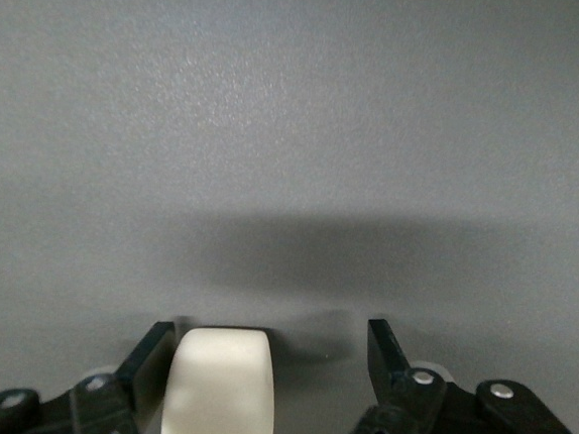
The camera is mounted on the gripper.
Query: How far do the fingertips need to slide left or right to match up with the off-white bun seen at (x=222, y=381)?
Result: 0.6 in left.
